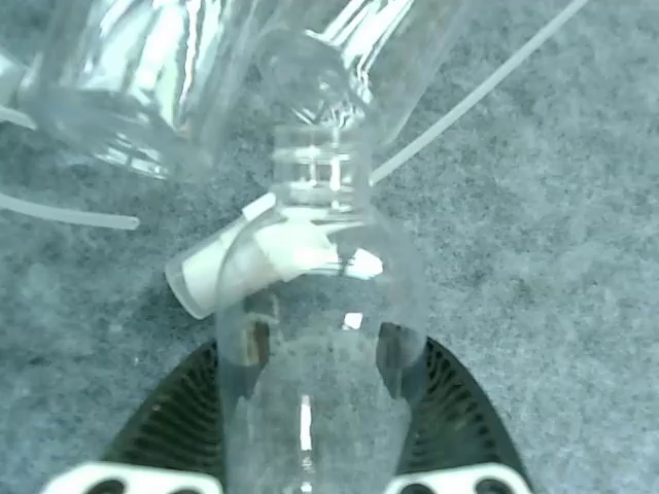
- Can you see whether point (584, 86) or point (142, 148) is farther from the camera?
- It's point (584, 86).
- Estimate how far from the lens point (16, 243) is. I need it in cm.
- 11.6 centimeters.
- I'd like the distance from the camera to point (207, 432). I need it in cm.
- Its depth is about 8.9 centimeters.
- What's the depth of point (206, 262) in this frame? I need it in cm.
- Roughly 10.7 centimeters from the viewpoint.
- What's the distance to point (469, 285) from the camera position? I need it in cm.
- Roughly 13.4 centimeters from the viewpoint.
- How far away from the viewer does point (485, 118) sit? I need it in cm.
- Point (485, 118) sits about 13.9 centimeters away.
